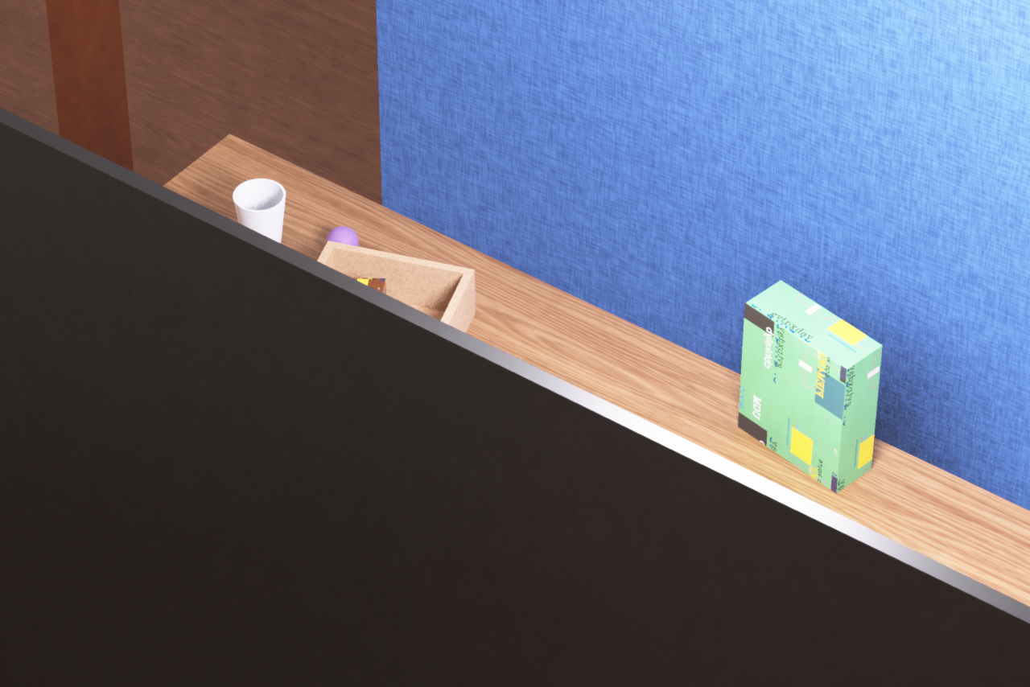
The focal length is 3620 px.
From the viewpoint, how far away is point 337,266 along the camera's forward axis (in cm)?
471.6

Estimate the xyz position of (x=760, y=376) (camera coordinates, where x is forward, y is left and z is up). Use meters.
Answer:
(4.460, -0.303, -0.040)

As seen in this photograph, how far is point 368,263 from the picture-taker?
4696 mm

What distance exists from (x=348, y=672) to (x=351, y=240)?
2.411 ft

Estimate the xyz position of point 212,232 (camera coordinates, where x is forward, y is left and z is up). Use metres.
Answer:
(3.939, 0.330, 0.121)

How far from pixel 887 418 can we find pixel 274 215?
3.017ft

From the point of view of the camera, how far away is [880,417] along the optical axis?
16.520 feet

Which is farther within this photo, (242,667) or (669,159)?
(669,159)

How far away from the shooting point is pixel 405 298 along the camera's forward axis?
15.476 feet

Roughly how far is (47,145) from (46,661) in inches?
35.50

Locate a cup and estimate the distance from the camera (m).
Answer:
(261,207), 4.807 m

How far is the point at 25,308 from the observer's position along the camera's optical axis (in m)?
4.25

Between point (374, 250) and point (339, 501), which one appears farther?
point (374, 250)

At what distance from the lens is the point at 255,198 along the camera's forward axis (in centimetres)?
479.8

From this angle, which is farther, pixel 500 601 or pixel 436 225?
pixel 436 225

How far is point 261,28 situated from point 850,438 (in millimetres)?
2579

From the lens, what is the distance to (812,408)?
4.41 metres

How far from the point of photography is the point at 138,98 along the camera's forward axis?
21.562ft
